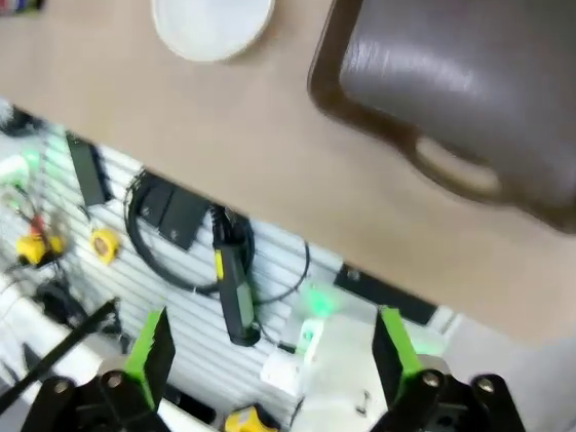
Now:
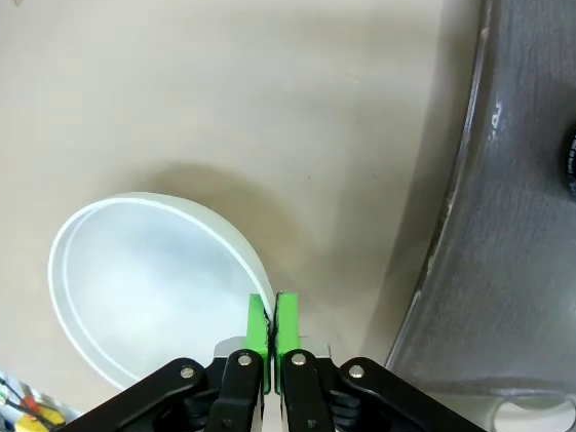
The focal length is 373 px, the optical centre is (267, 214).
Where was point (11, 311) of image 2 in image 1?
[89, 48]
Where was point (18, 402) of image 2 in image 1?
[30, 215]
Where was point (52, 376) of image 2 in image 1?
[95, 106]
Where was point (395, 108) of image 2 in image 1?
out of view
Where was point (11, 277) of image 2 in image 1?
[104, 18]
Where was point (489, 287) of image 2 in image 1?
[399, 17]
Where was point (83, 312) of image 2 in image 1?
out of view
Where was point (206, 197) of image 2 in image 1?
out of view
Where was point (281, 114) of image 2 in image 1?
out of view
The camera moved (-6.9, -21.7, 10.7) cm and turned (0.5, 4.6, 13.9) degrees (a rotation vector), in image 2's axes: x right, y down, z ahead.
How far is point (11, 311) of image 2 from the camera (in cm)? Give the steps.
In image 1: (89, 48)
Lens distortion: too large to triangulate
Depth ≈ 25.5 cm
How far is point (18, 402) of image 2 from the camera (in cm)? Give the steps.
In image 1: (30, 215)
Lens distortion: too large to triangulate
Depth ≈ 52.4 cm
